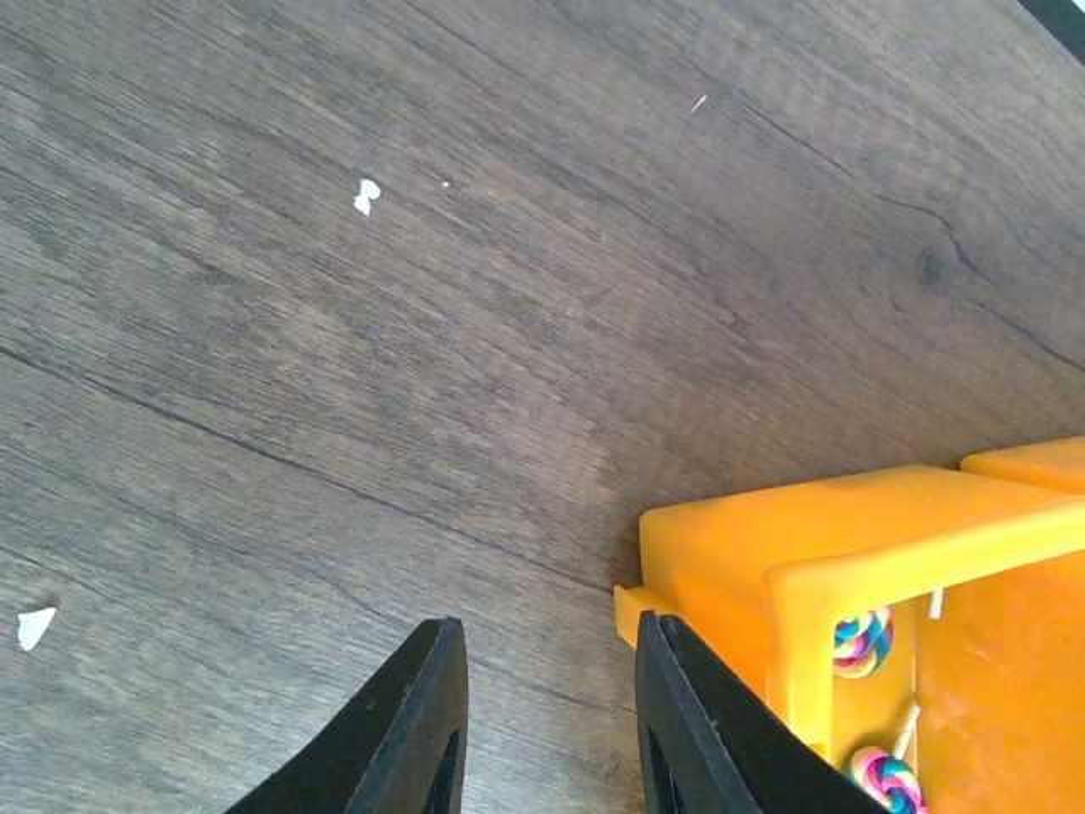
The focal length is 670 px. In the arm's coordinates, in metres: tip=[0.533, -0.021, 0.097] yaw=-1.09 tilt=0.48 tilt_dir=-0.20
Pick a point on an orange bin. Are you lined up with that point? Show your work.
Orange bin: at (841, 560)
Where the gripper would land: (454, 525)
Offset right in the image ≈ 0.057 m
Offset up in the image ≈ 0.005 m (as if seen from straight overhead; perspective puts the point's pixel below the landing spot)
Image right, in the arm's axes = (cos(yaw), sin(yaw)) = (cos(-1.09), sin(-1.09)) = (0.462, -0.887)
Image up, in the arm's axes = (-sin(yaw), cos(yaw)) = (0.887, 0.462)
Move = offset right · image right + offset up · image up = 0.057 · (0.462, -0.887) + 0.005 · (0.887, 0.462) = (0.031, -0.048) m
Goal = tip + move = (0.533, -0.021) + (0.031, -0.048) = (0.564, -0.069) m
Distance to move = √(0.031² + (-0.048)²) = 0.057 m
Lined up (within 0.02 m)? 0.057 ≥ 0.02, so no
